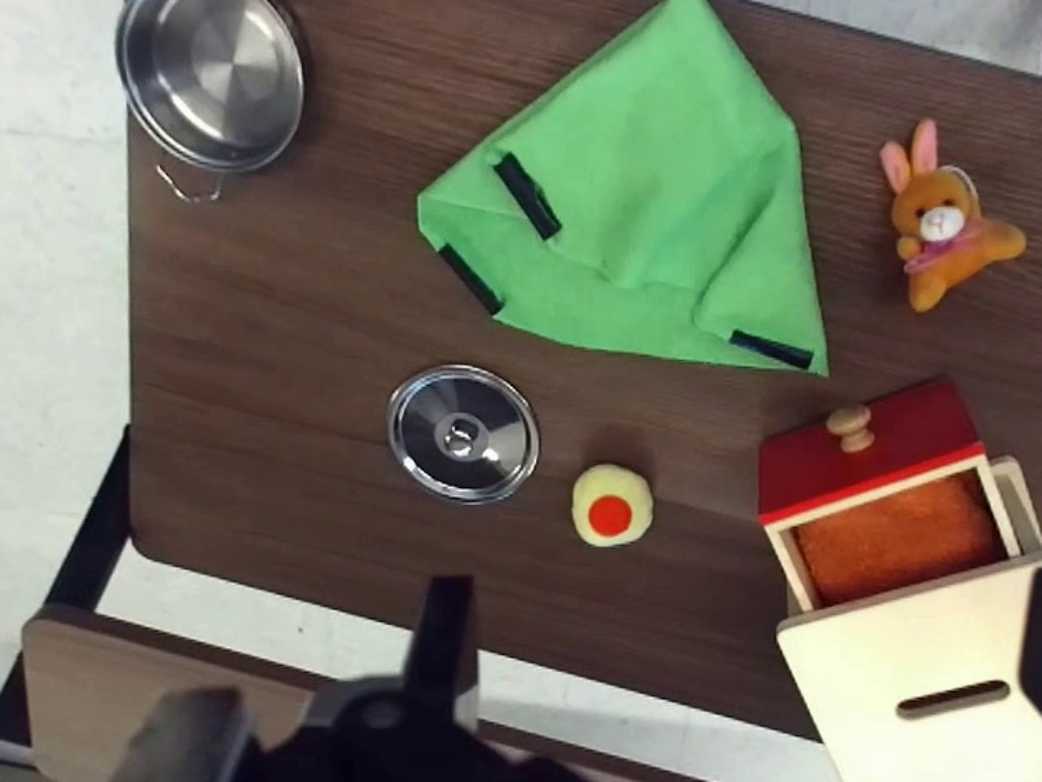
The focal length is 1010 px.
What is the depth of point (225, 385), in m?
0.643
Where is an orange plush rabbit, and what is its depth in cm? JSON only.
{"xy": [935, 229], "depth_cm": 49.2}
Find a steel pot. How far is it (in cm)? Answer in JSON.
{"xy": [214, 76], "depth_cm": 53.7}
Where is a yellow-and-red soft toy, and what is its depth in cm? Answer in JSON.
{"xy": [614, 504], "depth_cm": 61.6}
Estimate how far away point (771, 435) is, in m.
0.601
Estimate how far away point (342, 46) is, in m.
0.527
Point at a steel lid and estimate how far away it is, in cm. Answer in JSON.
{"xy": [465, 433], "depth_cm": 62.7}
